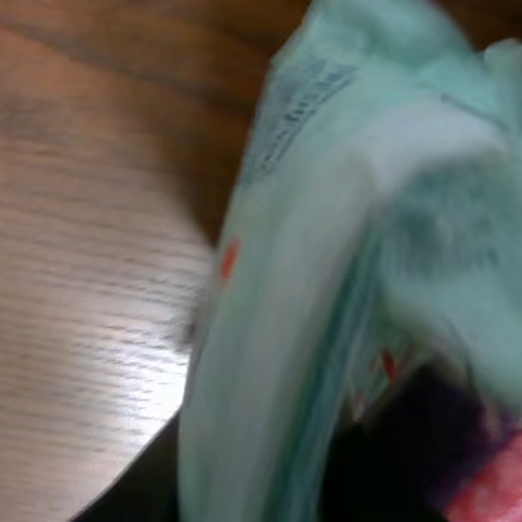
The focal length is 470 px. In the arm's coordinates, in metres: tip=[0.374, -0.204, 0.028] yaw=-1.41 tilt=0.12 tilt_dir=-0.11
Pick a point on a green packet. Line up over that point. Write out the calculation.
Green packet: at (347, 205)
Where the gripper would land: (251, 341)
Error right in the image ≈ 0.013 m
Error up in the image ≈ 0.049 m
Image right, in the arm's axes = (cos(yaw), sin(yaw)) = (cos(-1.41), sin(-1.41)) = (0.160, -0.987)
Image up, in the arm's axes = (-sin(yaw), cos(yaw)) = (0.987, 0.160)
Move = error right × image right + error up × image up = 0.013 × (0.160, -0.987) + 0.049 × (0.987, 0.160) = (0.050, -0.005) m
Goal = tip + move = (0.374, -0.204) + (0.050, -0.005) = (0.424, -0.209) m
Distance to move = √(0.050² + (-0.005)²) = 0.050 m
Lined up before moving (within 0.02 m)? 0.050 ≥ 0.02, so no
